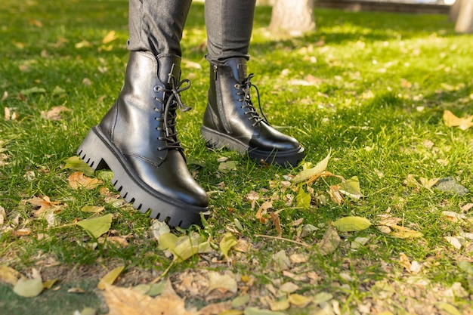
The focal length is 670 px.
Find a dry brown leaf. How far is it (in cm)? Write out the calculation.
Location: (44, 205)
Edge pixels: (27, 201), (61, 208)
Apparent size = sqrt((61 - 27)^2 + (208 - 201)^2) = 35 px
Actual size: about 5.7 cm
Distance from the camera = focal length * actual size / apparent size = 670 * 5.7 / 35 = 109.1 cm
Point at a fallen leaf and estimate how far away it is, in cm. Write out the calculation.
Location: (183, 245)
Edge pixels: (159, 242), (210, 247)
Apparent size = sqrt((210 - 159)^2 + (247 - 242)^2) = 51 px
Actual size: about 7.6 cm
Distance from the camera = focal length * actual size / apparent size = 670 * 7.6 / 51 = 99.8 cm
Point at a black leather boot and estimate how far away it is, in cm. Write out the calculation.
Location: (148, 142)
Edge pixels: (133, 51), (160, 219)
Apparent size = sqrt((160 - 133)^2 + (219 - 51)^2) = 170 px
Actual size: about 27.7 cm
Distance from the camera = focal length * actual size / apparent size = 670 * 27.7 / 170 = 109.2 cm
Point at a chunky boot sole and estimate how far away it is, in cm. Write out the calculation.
Location: (134, 184)
Edge pixels: (83, 142), (201, 223)
Apparent size = sqrt((201 - 83)^2 + (223 - 142)^2) = 143 px
Actual size: about 22.9 cm
Distance from the camera = focal length * actual size / apparent size = 670 * 22.9 / 143 = 107.3 cm
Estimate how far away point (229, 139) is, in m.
1.294
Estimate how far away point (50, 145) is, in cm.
127.4
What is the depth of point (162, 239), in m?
0.987
